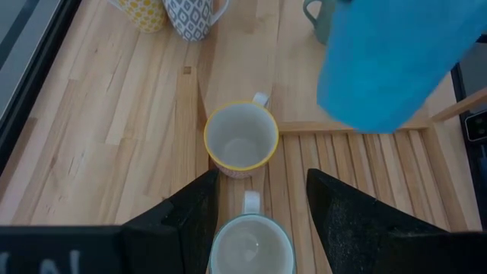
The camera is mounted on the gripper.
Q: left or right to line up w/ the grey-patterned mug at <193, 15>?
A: Left
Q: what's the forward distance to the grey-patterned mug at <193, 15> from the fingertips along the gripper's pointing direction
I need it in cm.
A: Approx. 34.2 cm
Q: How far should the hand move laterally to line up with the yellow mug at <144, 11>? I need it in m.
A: Left: 0.180 m
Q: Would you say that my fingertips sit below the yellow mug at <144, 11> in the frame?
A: Yes
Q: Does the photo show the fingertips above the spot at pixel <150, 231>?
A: Yes
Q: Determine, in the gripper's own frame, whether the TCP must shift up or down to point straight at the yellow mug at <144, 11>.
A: Up
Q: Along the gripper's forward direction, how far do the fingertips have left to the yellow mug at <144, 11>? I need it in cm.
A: Approx. 36.1 cm
